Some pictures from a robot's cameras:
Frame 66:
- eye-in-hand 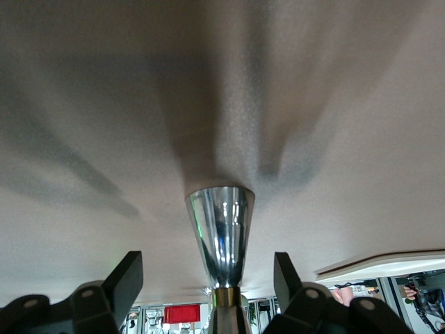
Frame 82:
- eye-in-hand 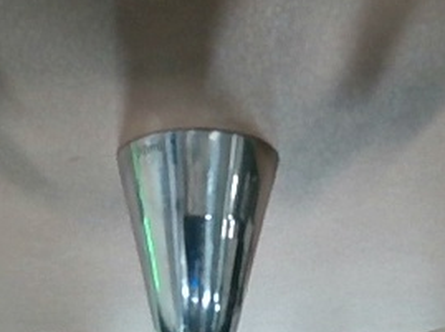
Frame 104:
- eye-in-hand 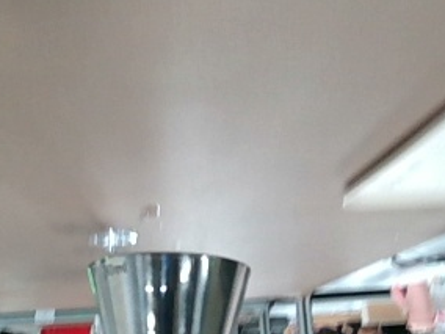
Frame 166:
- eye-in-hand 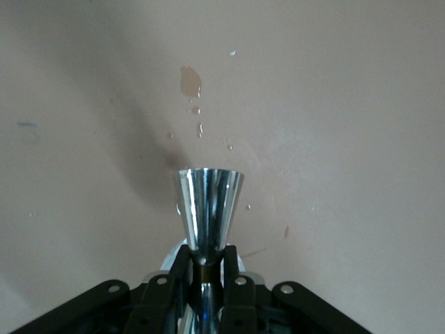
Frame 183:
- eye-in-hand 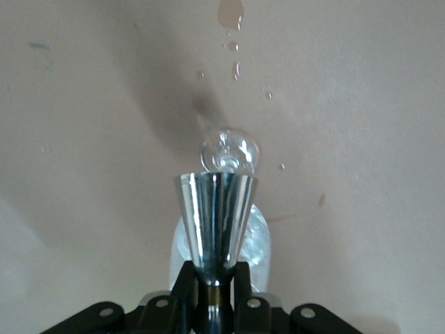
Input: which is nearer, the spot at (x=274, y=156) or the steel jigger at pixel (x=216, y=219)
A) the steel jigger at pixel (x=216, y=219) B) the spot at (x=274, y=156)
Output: A
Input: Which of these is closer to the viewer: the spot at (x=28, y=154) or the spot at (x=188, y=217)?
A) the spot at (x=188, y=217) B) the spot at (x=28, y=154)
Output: A
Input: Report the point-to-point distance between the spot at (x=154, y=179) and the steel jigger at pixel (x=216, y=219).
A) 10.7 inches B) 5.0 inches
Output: A
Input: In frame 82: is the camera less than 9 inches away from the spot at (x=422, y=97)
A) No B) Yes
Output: B
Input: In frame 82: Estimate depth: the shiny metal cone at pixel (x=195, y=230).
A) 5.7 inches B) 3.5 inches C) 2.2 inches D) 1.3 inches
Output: A
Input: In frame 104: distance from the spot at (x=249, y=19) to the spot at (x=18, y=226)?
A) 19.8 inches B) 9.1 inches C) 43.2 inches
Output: A
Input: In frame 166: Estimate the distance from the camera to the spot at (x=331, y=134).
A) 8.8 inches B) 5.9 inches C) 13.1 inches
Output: C
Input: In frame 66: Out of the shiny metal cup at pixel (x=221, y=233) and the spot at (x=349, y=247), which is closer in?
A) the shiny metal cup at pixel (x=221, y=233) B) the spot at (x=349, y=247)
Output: A
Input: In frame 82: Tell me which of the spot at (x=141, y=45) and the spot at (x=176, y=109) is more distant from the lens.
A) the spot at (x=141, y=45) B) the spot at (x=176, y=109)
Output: B
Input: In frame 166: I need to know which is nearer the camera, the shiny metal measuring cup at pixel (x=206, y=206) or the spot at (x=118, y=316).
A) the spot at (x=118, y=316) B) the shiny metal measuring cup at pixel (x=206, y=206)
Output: A
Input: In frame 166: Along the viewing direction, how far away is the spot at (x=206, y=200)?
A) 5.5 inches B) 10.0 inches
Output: A
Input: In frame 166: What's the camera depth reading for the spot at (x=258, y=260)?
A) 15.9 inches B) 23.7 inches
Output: A
